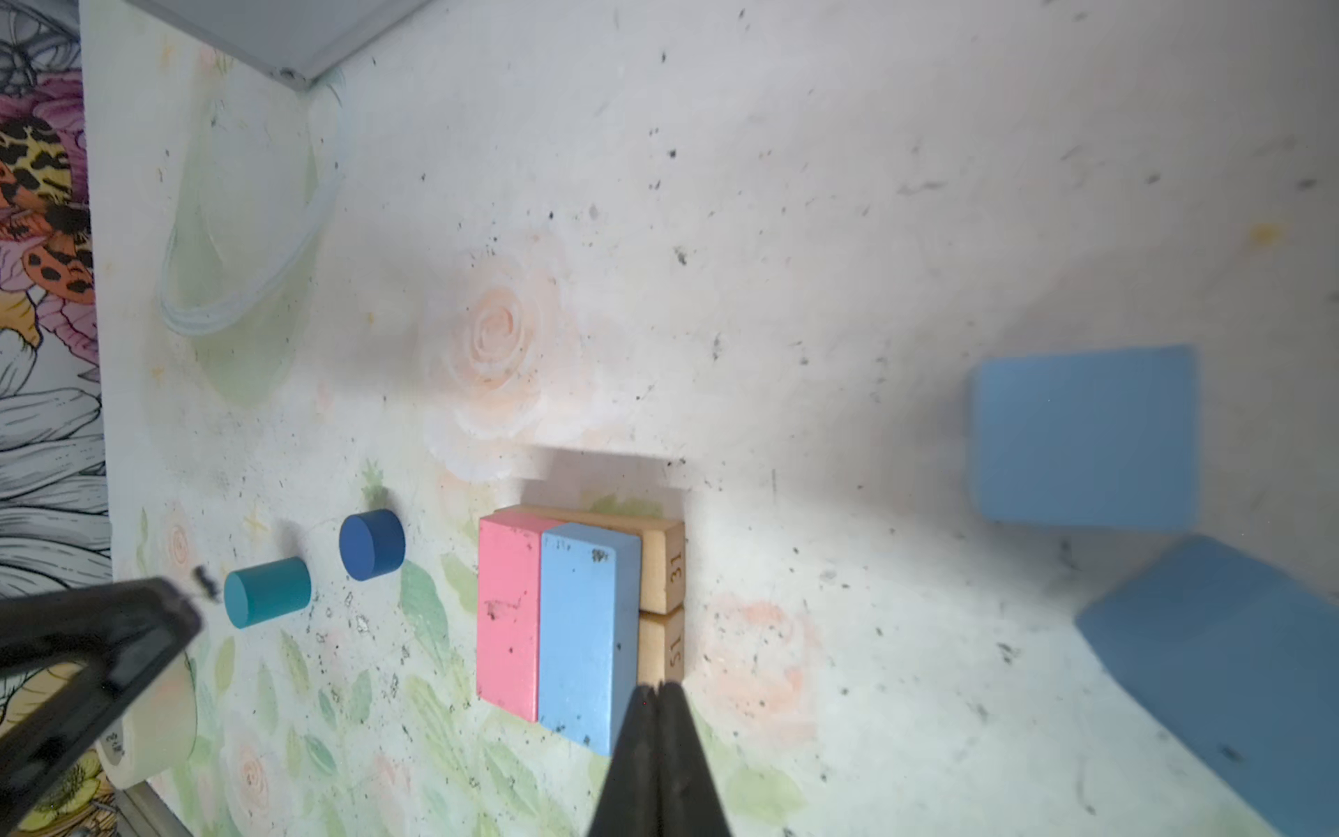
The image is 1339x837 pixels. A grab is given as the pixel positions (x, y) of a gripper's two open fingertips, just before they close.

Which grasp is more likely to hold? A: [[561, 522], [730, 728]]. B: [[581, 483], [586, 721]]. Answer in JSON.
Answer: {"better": "B", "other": "finger_hits_object"}

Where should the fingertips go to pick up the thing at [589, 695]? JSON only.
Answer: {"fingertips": [[523, 488], [653, 723]]}

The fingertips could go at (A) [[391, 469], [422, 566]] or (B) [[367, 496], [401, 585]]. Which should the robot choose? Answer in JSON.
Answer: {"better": "B", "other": "misses"}

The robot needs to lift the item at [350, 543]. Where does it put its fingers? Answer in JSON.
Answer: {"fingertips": [[371, 487], [390, 596]]}

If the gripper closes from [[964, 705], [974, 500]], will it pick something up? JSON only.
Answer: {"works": false, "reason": "finger_hits_object"}

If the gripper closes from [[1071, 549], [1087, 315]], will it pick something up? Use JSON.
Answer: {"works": true}

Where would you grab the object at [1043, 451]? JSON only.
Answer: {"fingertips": [[911, 432], [1220, 435]]}

